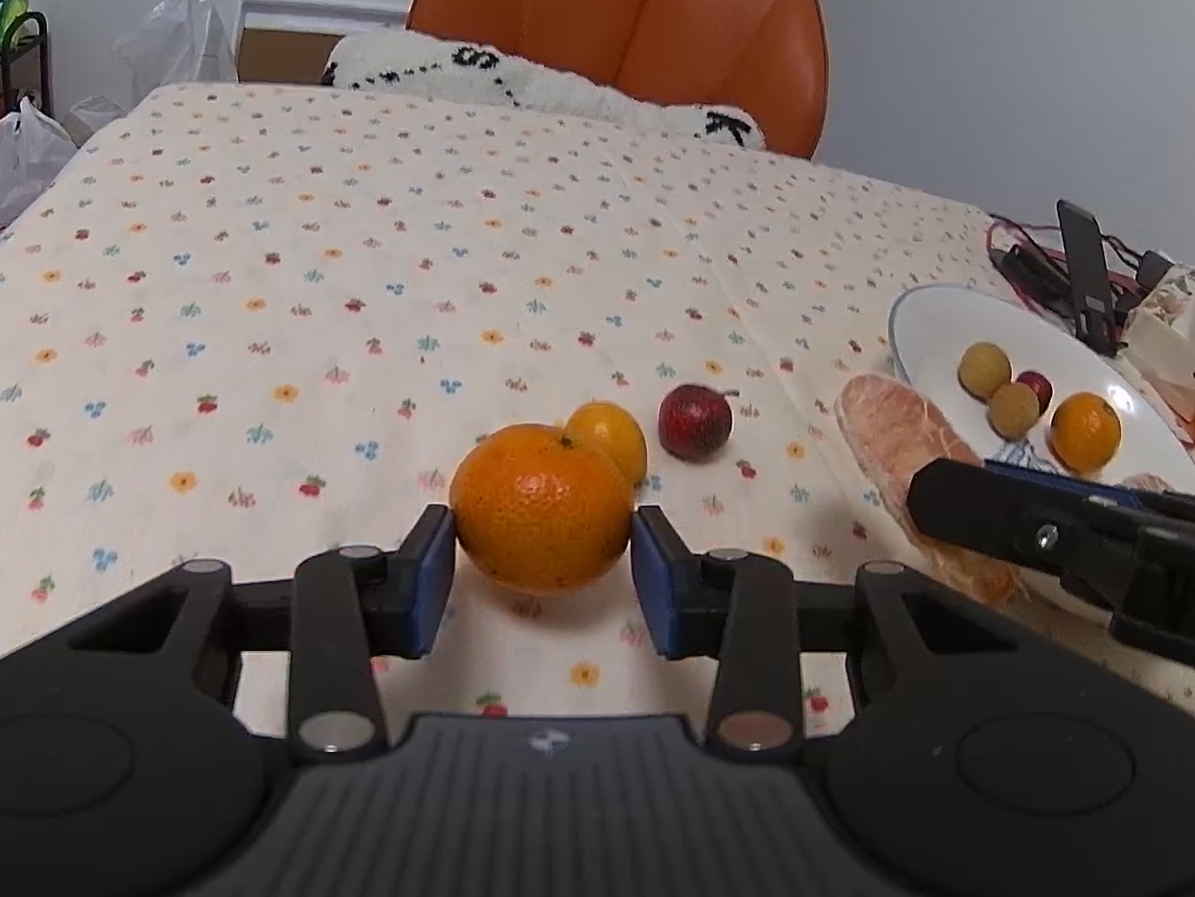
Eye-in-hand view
The picture puts the plate at a depth of 30.3 cm.
The real width of the small dark red fruit at pixel 695,420 is roughly 2.5 cm.
From the small orange fruit at pixel 620,428 to the plate at pixel 935,320 it is 19.0 cm.
